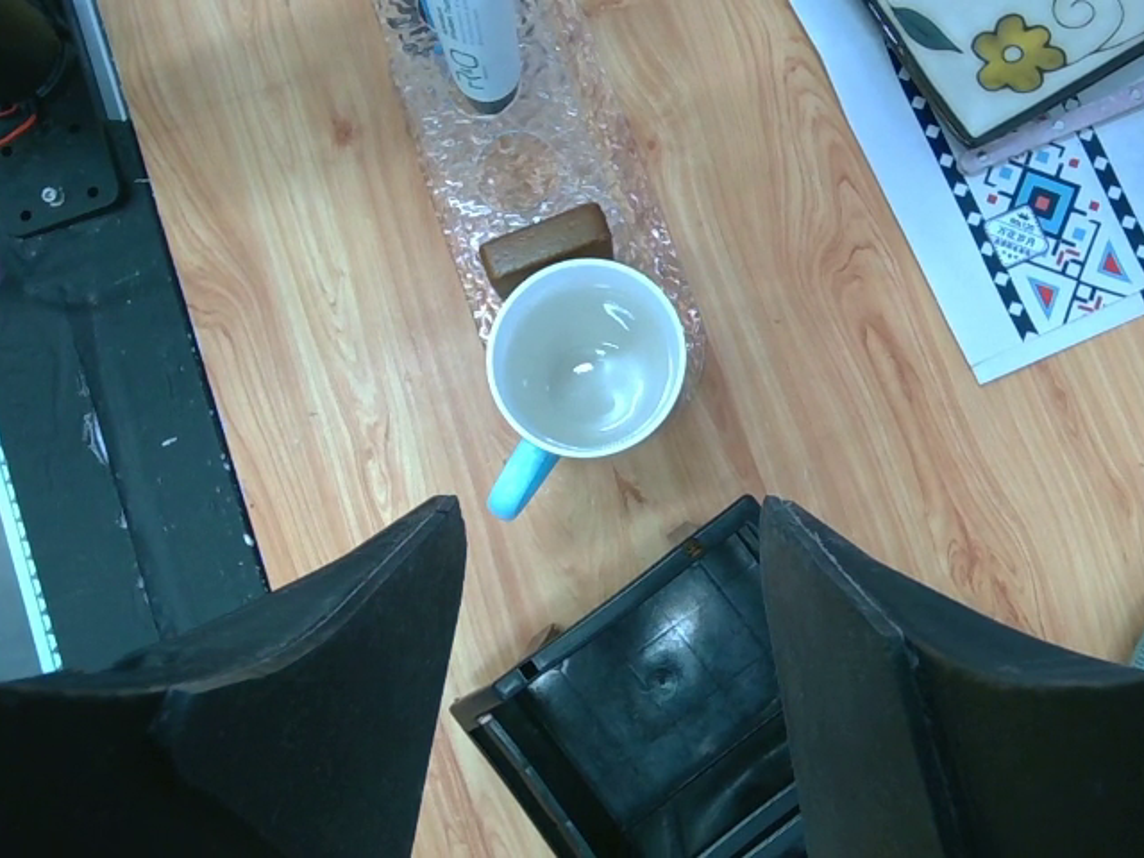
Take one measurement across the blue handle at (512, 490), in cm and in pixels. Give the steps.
Real size ≈ 3.4 cm
Edge pixels: (496, 515), (540, 448)
Size in pixels = √((540 − 496)² + (515 − 448)²) = 80 px
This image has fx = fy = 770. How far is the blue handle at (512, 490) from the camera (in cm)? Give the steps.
Depth = focal length × real size ÷ size in pixels = 770 × 3.4 ÷ 80 = 32.7 cm
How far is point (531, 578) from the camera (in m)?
0.416
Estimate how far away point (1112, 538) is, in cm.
40.8
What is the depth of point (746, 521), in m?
0.336
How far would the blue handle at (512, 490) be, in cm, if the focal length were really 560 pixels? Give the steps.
Depth = focal length × real size ÷ size in pixels = 560 × 3.4 ÷ 80 = 23.8 cm
